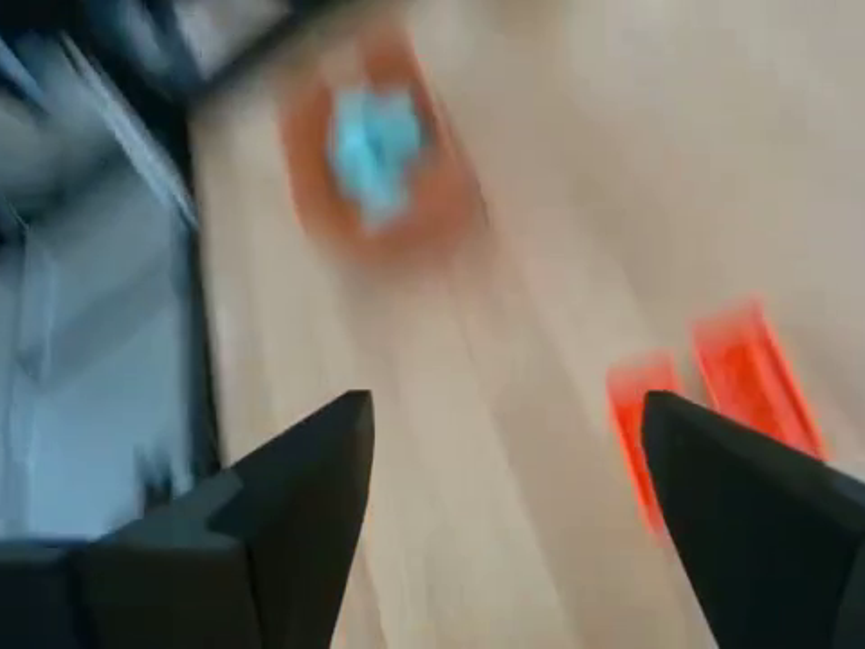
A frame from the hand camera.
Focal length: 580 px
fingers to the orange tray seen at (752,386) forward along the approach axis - 116 millimetres
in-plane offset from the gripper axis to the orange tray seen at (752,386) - right 109 millimetres and down 52 millimetres
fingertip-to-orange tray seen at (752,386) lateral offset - right 109 millimetres
